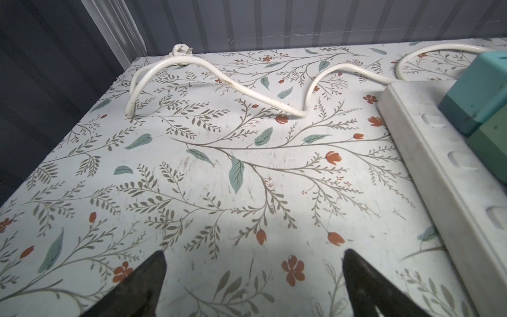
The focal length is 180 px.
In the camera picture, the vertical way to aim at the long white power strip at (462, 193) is up.
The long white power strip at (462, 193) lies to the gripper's right.
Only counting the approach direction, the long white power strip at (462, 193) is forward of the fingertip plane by 3.4 cm.
